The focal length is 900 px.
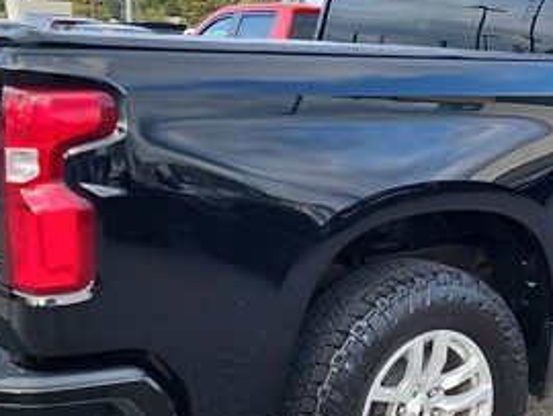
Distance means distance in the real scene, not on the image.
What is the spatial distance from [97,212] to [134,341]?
31 centimetres

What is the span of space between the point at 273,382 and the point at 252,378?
2.4 inches

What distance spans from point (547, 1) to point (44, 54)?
1821 mm

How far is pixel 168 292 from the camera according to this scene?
81.2 inches

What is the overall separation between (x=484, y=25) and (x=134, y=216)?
70.6 inches

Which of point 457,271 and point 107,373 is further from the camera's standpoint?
point 457,271

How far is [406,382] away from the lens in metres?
2.44

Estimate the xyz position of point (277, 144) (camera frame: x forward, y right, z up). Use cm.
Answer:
(215, 1, 15)

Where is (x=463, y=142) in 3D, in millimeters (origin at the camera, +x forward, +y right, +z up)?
(2450, 520, 182)

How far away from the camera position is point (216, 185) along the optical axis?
81.9 inches

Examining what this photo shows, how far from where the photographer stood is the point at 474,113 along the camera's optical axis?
249 centimetres

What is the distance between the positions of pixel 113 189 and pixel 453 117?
983 millimetres

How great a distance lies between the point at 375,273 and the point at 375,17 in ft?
5.61

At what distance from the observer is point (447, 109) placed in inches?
96.3

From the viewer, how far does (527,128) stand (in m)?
2.58

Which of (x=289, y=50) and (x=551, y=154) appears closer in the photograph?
(x=289, y=50)

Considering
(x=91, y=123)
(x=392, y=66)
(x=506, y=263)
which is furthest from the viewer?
(x=506, y=263)

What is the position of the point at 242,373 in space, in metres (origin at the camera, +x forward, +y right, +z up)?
(2.20, -0.08, -0.40)

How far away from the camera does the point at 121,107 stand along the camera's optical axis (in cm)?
198

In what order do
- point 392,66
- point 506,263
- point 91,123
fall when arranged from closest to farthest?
point 91,123 → point 392,66 → point 506,263

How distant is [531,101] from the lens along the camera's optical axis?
8.53 feet

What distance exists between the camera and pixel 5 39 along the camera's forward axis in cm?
205
